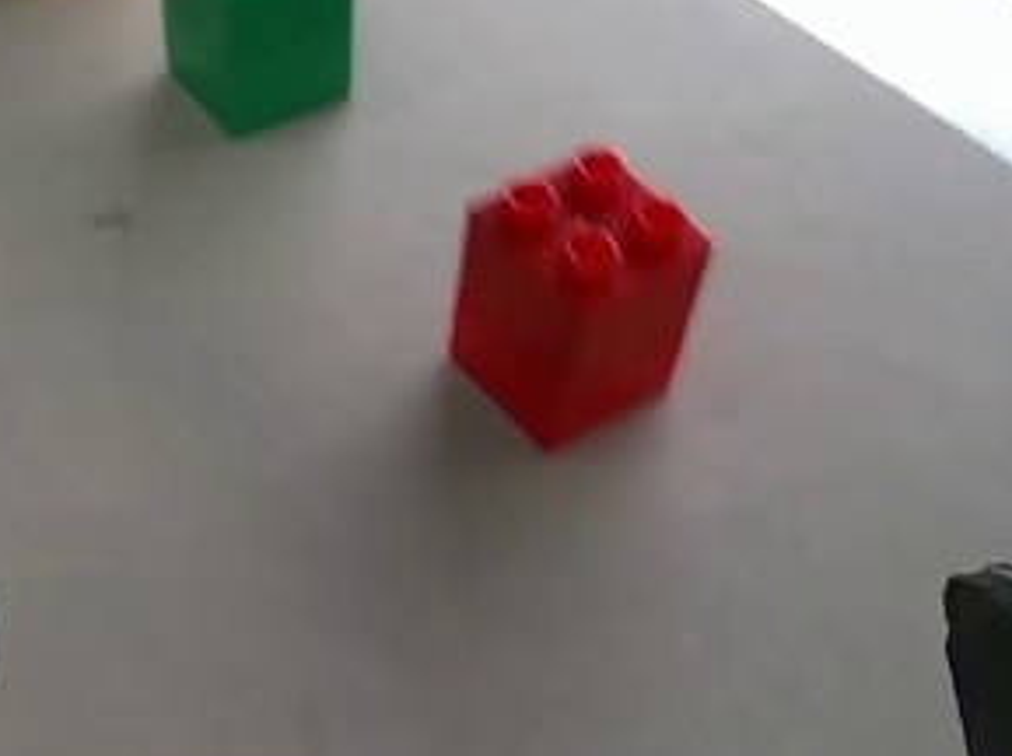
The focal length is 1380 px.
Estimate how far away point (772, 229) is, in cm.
27.9
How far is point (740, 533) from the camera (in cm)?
23.3
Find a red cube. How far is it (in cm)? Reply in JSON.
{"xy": [579, 264], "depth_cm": 21.9}
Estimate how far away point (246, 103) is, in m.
0.286
